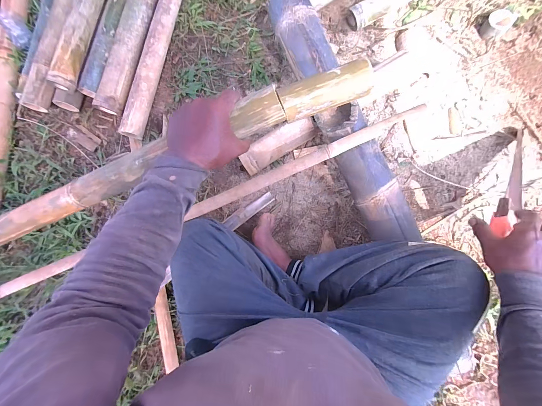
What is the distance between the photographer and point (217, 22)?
76.9 cm

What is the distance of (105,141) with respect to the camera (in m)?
0.766

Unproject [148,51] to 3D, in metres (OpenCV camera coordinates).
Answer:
(-0.347, -0.430, 0.722)

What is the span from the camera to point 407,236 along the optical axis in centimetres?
53.4

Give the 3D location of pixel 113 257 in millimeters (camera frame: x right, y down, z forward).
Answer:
(-174, 61, 280)

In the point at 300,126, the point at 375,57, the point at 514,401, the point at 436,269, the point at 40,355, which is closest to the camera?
the point at 40,355

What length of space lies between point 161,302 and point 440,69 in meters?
1.003

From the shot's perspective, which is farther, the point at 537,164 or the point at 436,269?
the point at 537,164

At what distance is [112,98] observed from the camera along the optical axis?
0.711 m

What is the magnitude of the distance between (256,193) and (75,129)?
594 mm

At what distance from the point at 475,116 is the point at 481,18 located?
11.62 inches

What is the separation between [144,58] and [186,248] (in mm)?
574

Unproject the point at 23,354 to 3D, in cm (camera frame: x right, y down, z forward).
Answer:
(-19.8, 12.2, 20.3)

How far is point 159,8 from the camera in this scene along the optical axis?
0.740 meters

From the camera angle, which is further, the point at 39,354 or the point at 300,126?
the point at 300,126

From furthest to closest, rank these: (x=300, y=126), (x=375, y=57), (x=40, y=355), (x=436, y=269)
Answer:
1. (x=375, y=57)
2. (x=300, y=126)
3. (x=436, y=269)
4. (x=40, y=355)

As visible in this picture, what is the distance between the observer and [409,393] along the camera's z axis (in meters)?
0.400

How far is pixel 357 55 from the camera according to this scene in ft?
2.472

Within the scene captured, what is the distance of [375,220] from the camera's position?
552 mm

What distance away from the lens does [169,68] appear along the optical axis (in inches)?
30.62

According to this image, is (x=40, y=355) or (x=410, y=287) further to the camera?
(x=410, y=287)

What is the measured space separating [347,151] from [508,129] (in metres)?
0.493

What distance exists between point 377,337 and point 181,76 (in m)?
0.821
